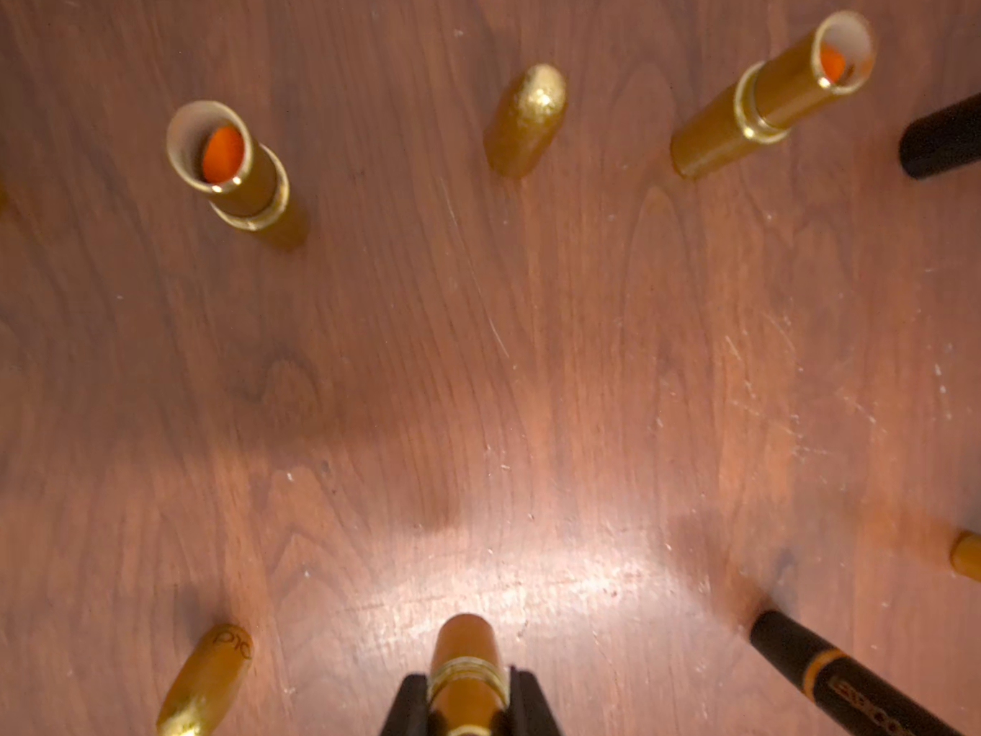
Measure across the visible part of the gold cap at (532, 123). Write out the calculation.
True span: about 1.8 cm
Edges: (499, 104), (554, 136)
Apparent span = sqrt((554 - 499)^2 + (136 - 104)^2) = 64 px
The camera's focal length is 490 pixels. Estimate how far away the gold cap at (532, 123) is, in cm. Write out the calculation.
Depth = focal length * true span / apparent span = 490 * 1.8 / 64 = 13.8 cm
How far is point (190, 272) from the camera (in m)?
0.154
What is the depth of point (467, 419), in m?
0.172
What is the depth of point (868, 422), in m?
0.194
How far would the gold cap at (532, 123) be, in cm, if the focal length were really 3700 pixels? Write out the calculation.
Depth = focal length * true span / apparent span = 3700 * 1.8 / 64 = 104.1 cm
